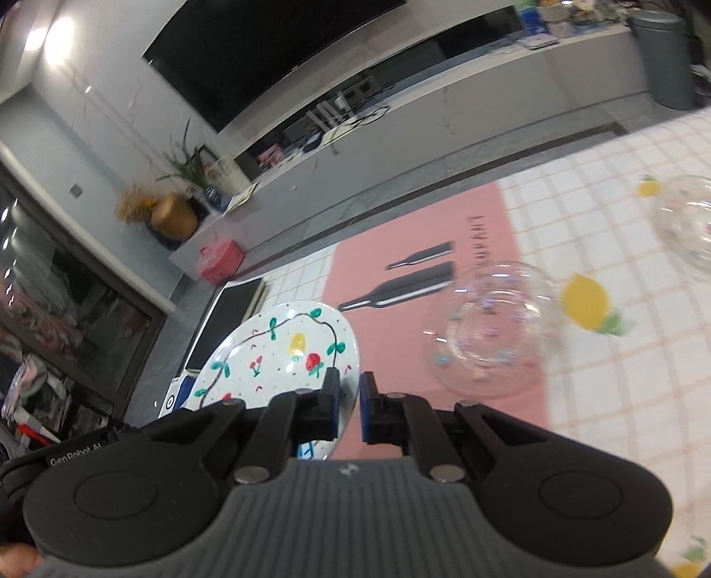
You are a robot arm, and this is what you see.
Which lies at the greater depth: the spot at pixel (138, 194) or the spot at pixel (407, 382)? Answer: the spot at pixel (138, 194)
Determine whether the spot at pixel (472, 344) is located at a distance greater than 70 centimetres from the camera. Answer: no
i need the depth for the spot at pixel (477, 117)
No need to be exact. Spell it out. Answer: one hundred twenty-two centimetres
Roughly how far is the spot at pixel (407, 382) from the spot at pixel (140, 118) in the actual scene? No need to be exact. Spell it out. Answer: two hundred thirty-one centimetres
